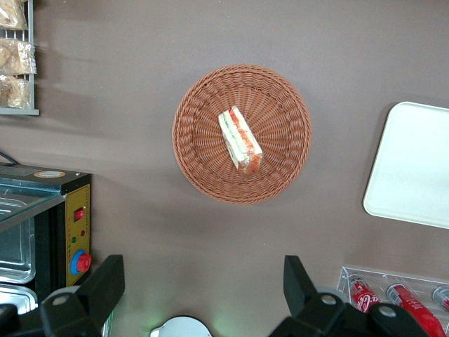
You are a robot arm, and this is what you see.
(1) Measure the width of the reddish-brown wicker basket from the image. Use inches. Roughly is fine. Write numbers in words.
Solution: Eleven inches.
